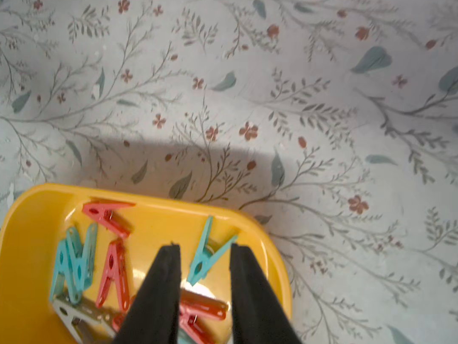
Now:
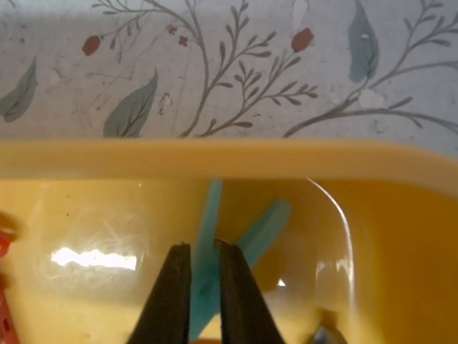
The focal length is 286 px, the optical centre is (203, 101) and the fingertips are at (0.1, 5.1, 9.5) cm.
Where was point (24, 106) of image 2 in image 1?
[140, 178]
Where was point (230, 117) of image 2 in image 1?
[219, 194]
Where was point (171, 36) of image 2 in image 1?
[198, 157]
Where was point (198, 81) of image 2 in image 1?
[207, 177]
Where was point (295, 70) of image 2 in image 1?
[248, 178]
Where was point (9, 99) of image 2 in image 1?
[135, 175]
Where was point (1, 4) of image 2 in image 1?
[138, 138]
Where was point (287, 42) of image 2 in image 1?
[245, 165]
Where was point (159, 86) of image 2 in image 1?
[192, 177]
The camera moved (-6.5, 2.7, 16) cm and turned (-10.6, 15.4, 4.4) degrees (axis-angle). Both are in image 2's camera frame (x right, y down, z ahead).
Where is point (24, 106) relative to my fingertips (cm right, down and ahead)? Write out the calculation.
Same point in image 1: (140, 178)
Lens distortion: small
Corrected for the turn = (140, 178) rotated by (10.6, -15.4, -4.4) degrees = (61, 136)
Disparity in x = 61 − 24 = 37 px
Pixels from centre = 61 − 203 = -142 px
Depth = (focal length × move right − pixels from centre × move ahead) ÷ disparity = (286 × (-6.5) − (-142) × 16) ÷ 37 = (-1859 − (-2272)) ÷ 37 = 413 ÷ 37 = 11.2 cm
Right of the camera = (x − centre x) × depth ÷ focal length = (24 − 203) × 11.2 ÷ 286 = -7.0 cm
Down from the camera = (y − centre y) × depth ÷ focal length = (106 − 101) × 11.2 ÷ 286 = 0.2 cm
Offset = (right, down, depth) − fingertips = (-7.0, 0.2, 11.2) − (0.1, 5.1, 9.5) = (-7.1, -4.9, 1.7) cm
Between the fingers? no
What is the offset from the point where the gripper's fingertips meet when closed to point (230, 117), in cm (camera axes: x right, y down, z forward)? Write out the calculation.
Same point in image 1: (219, 194)
Lens distortion: small
Corrected for the turn = (219, 194) rotated by (10.6, -15.4, -4.4) degrees = (147, 141)
Disparity in x = 147 − 230 = -83 px
Pixels from centre = 147 − 203 = -56 px
Depth = (focal length × move right − pixels from centre × move ahead) ÷ disparity = (286 × (-6.5) − (-56) × 16) ÷ (-83) = (-1859 − (-896)) ÷ (-83) = -963 ÷ (-83) = 11.6 cm
Right of the camera = (x − centre x) × depth ÷ focal length = (230 − 203) × 11.6 ÷ 286 = 1.1 cm
Down from the camera = (y − centre y) × depth ÷ focal length = (117 − 101) × 11.6 ÷ 286 = 0.6 cm
Offset = (right, down, depth) − fingertips = (1.1, 0.6, 11.6) − (0.1, 5.1, 9.5) = (1.0, -4.5, 2.1) cm
Between the fingers? no
